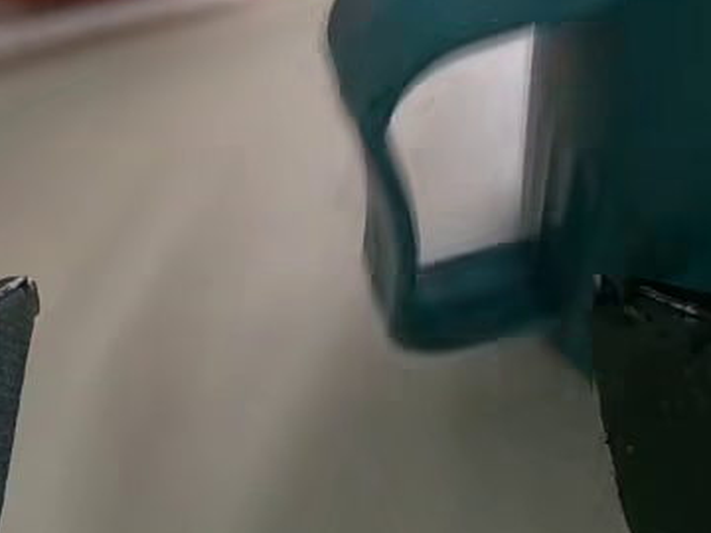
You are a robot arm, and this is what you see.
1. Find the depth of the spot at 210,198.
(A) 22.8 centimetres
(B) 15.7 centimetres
B
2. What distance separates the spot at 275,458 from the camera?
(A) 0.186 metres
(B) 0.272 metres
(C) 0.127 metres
C
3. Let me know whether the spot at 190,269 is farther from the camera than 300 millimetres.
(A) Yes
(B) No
B
